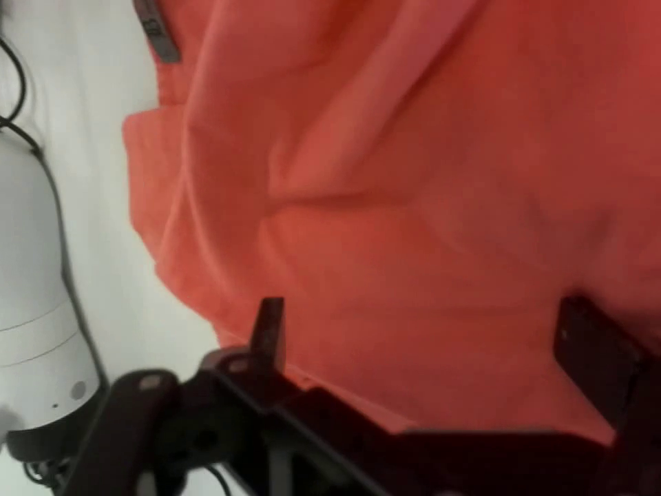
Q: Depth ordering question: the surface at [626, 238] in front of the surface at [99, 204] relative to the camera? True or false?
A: true
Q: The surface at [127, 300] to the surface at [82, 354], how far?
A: approx 7.8 cm
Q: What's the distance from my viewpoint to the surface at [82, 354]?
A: Its depth is about 38.1 cm.
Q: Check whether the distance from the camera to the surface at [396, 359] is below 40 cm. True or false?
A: true
